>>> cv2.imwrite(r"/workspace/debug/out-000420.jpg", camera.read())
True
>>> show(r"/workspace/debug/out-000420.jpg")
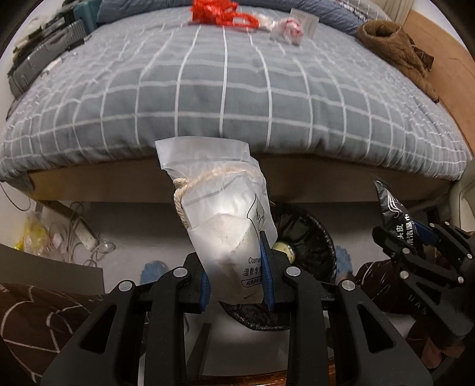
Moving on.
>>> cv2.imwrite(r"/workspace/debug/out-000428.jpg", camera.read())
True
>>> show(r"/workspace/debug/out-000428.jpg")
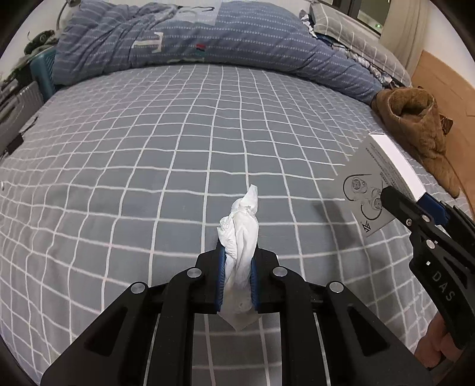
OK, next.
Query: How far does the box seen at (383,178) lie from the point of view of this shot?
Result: About 11.4 cm
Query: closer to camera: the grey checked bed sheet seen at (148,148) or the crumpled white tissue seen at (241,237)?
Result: The crumpled white tissue
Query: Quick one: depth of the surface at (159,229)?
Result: About 17.1 cm
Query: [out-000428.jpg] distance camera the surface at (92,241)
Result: About 14.6 cm
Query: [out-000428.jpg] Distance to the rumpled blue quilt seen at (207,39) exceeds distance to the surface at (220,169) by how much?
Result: About 20.9 cm
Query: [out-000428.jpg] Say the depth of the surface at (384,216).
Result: About 11.9 cm
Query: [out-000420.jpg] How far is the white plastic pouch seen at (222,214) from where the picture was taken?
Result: About 9.3 cm
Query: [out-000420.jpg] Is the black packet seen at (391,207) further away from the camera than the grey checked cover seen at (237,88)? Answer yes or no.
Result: No
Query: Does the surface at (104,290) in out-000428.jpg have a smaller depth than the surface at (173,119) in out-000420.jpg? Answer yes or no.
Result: Yes
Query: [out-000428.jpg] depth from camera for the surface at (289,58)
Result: About 50.2 cm
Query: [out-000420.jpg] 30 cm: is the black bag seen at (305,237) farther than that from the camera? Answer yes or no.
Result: Yes
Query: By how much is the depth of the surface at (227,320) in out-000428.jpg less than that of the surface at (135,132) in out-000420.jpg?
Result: 7.3 cm
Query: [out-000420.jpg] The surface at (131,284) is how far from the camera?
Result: About 6.3 cm
